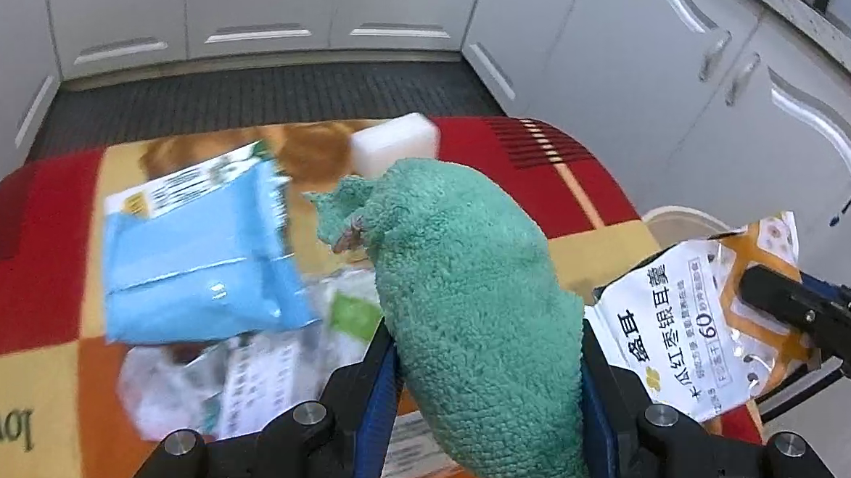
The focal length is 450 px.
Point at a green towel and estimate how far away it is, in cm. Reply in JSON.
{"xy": [484, 310], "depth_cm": 10.0}
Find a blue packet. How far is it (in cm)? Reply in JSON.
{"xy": [201, 259], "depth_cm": 17.3}
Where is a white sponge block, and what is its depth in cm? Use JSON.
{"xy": [397, 143], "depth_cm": 30.6}
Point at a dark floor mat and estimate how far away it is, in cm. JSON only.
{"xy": [259, 99], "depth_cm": 113.1}
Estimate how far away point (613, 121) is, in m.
0.948
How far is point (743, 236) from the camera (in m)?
0.190
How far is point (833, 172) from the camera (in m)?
0.530
